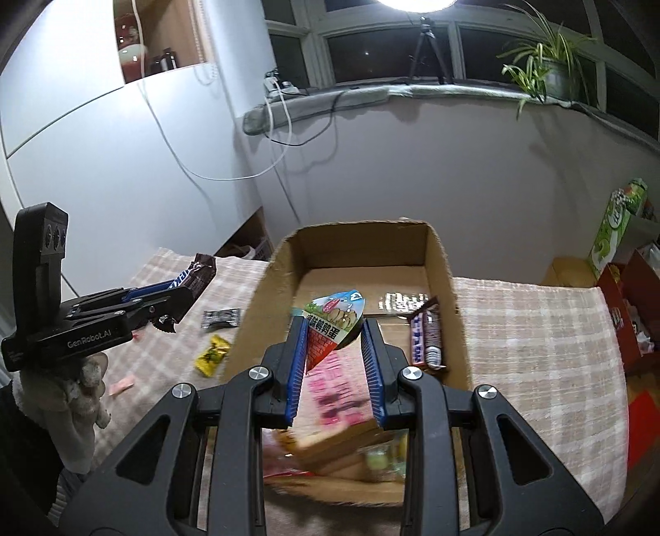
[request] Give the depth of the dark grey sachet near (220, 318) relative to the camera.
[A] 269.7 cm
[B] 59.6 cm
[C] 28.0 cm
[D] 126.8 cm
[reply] [C]
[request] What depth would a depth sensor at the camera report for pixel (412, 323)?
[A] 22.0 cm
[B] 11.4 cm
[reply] [A]
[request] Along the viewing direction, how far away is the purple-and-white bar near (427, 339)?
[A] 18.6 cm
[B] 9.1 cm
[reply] [A]
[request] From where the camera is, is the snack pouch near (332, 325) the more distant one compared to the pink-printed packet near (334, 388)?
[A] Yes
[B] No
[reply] [B]
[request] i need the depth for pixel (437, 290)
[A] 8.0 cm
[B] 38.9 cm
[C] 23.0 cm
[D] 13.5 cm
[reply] [C]
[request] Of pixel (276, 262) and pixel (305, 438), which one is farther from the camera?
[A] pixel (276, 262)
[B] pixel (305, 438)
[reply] [A]
